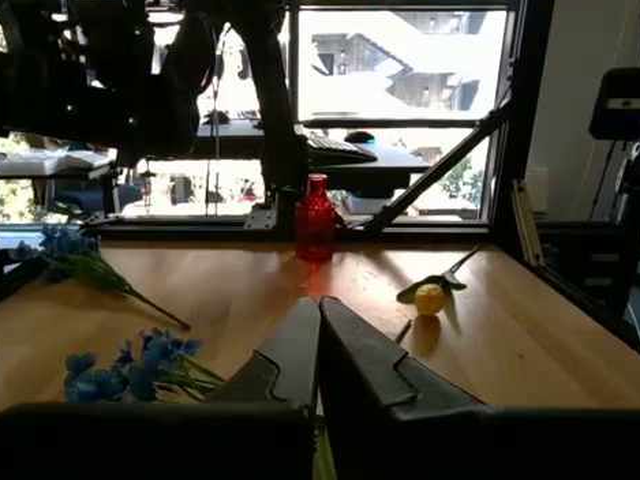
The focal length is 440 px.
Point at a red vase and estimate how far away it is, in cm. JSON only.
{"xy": [317, 209], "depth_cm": 67.7}
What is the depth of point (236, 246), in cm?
73.8
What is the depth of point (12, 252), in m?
0.598
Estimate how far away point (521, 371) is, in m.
0.408
